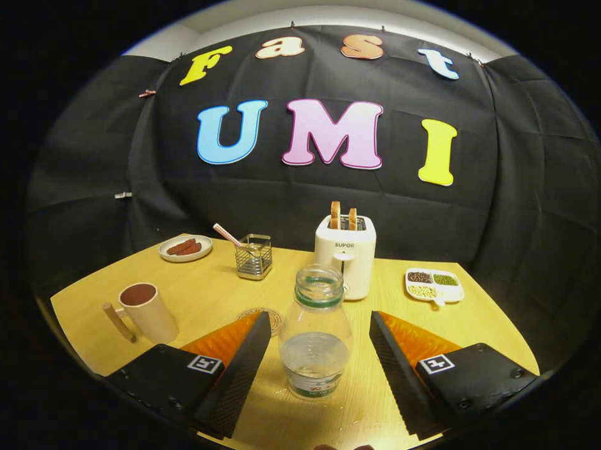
From the lens, the spot at pixel (x=364, y=261) is about 359 mm away.
The spot at pixel (x=434, y=225) lies at a distance from the spot at pixel (x=171, y=273) of about 875 mm.
The image puts the spot at pixel (x=434, y=225) at a depth of 643 mm.
In terms of distance to the camera, between the spot at pixel (x=208, y=108) and the spot at pixel (x=171, y=273) the larger belongs to the spot at pixel (x=208, y=108).
